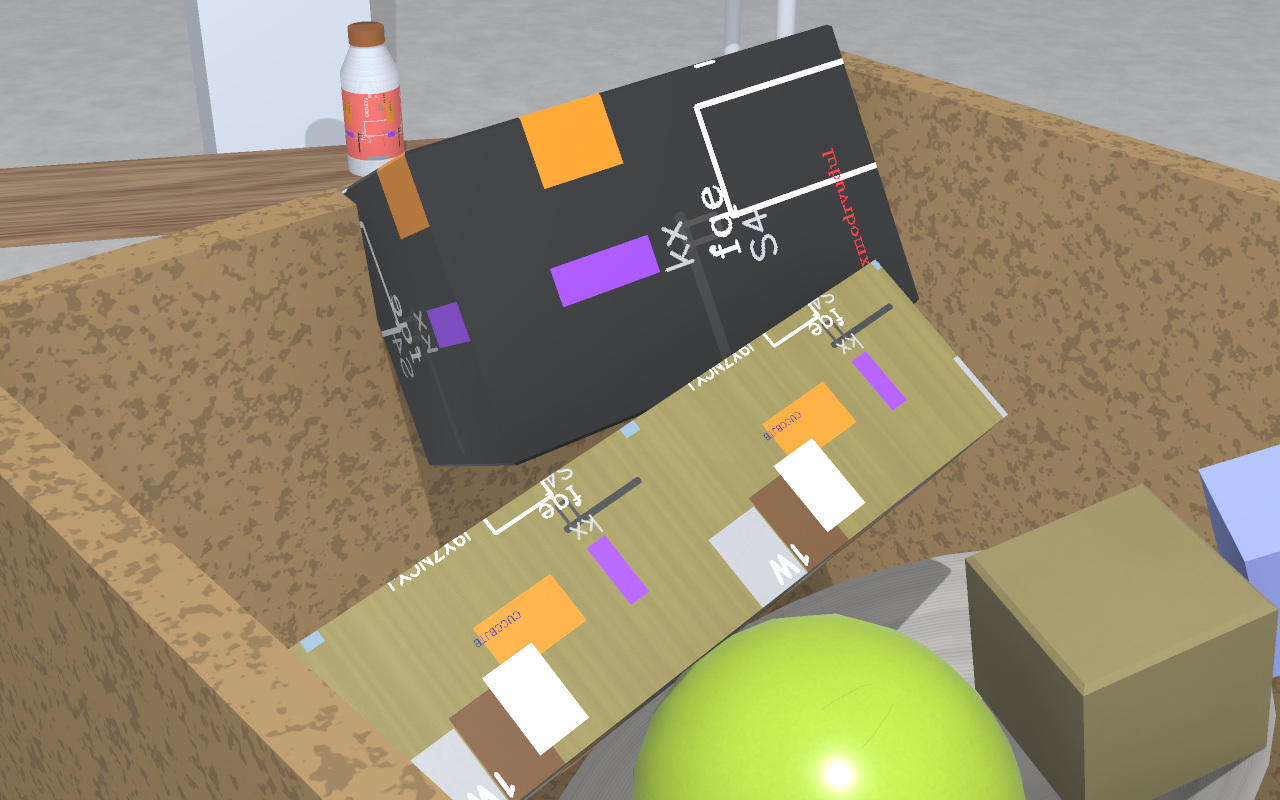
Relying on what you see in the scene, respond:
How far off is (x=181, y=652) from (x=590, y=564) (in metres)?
0.108

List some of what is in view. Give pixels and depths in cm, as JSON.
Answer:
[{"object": "box", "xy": [654, 544], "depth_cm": 33.0}]

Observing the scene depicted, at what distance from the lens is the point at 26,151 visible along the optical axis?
2.795m

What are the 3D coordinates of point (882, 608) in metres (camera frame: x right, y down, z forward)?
(0.069, 0.059, 0.449)

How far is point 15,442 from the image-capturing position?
0.933ft

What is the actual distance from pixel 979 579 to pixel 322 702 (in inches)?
6.03

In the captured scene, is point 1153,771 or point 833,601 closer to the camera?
point 1153,771

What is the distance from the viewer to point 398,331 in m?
0.390

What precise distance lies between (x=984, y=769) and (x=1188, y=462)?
17.0 cm

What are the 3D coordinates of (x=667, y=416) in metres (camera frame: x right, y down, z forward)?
(0.006, 0.004, 0.344)

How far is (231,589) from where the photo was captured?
0.402m

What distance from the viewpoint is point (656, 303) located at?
36.9 centimetres

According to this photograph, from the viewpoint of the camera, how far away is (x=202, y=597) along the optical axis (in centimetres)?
24.4

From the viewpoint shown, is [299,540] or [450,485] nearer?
[299,540]

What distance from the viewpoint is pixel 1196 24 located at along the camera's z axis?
11.606ft

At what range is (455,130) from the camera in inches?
114.22

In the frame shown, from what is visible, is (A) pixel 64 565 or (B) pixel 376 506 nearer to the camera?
(A) pixel 64 565

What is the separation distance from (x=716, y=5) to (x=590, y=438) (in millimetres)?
3326
